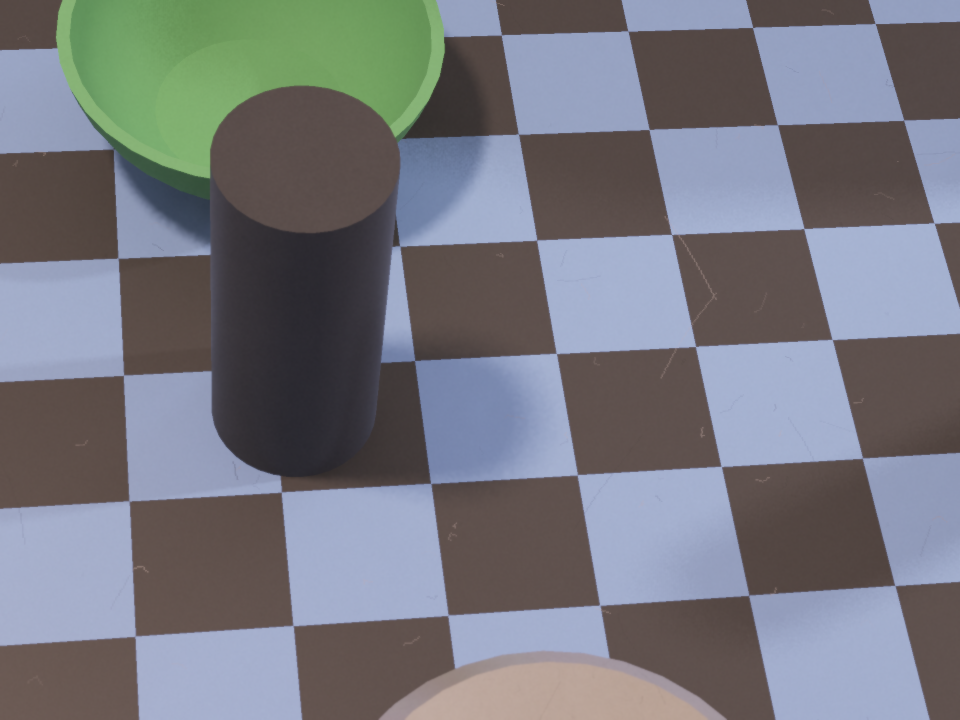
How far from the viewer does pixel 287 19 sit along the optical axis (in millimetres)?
564

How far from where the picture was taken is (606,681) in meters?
0.35

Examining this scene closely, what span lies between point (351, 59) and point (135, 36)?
0.05 metres

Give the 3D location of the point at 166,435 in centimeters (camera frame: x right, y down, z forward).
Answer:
(-6.8, 1.6, 50.2)

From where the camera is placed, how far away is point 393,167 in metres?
0.44

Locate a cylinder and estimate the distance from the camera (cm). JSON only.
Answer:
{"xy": [299, 276], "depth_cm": 43.9}

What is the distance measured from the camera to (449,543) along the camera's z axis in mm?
493

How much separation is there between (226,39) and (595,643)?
181 millimetres

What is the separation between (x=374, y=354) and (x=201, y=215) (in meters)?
0.08

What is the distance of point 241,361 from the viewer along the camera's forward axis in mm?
469

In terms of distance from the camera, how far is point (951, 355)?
0.53 metres

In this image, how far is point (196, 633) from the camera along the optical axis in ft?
1.56

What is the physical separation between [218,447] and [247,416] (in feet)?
0.07

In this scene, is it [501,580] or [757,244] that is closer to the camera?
[501,580]

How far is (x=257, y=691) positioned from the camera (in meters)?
0.47

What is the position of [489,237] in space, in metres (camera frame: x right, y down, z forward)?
(0.002, -0.029, 0.541)

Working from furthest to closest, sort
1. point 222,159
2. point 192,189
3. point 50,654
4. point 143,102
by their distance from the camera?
point 143,102
point 192,189
point 50,654
point 222,159

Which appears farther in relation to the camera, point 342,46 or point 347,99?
point 342,46
